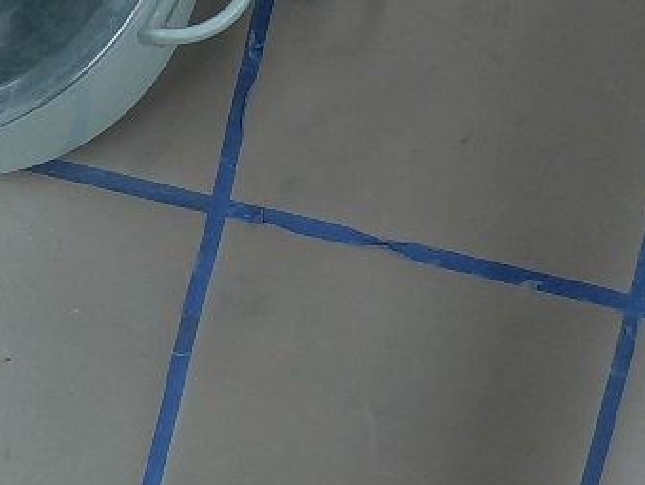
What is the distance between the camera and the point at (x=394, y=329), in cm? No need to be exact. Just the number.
49
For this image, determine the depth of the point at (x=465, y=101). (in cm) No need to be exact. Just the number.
49
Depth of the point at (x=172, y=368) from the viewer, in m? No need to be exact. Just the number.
0.48
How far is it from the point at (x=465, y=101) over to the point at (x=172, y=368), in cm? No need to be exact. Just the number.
22
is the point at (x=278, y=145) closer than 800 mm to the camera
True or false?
True
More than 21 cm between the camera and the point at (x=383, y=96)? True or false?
True
